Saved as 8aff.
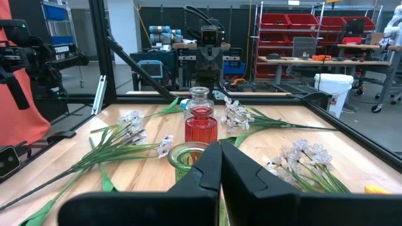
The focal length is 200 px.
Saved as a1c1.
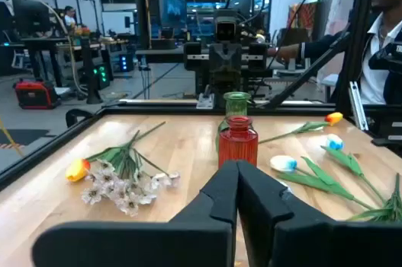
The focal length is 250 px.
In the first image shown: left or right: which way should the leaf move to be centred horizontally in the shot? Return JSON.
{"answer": "right"}
